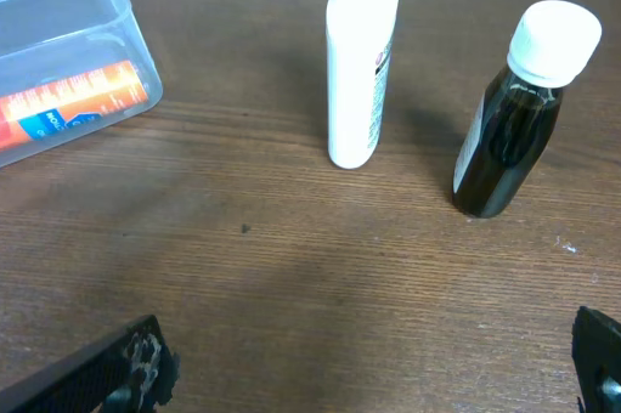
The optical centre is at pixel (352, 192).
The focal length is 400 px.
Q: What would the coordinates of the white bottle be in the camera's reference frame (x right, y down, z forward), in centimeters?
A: 0.4, -4.6, 20.3
